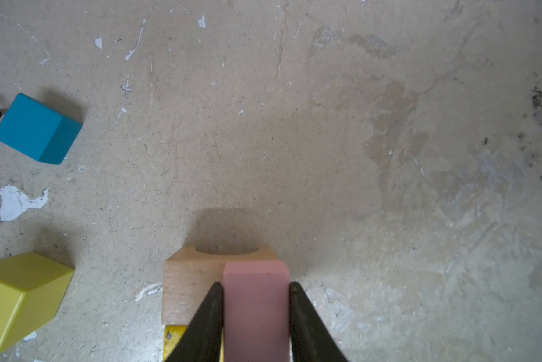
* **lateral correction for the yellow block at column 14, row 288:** left
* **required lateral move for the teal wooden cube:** left
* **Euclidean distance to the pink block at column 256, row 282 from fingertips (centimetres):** 1.0
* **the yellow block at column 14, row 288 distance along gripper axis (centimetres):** 0.5
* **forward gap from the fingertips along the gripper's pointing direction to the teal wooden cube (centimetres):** 5.8
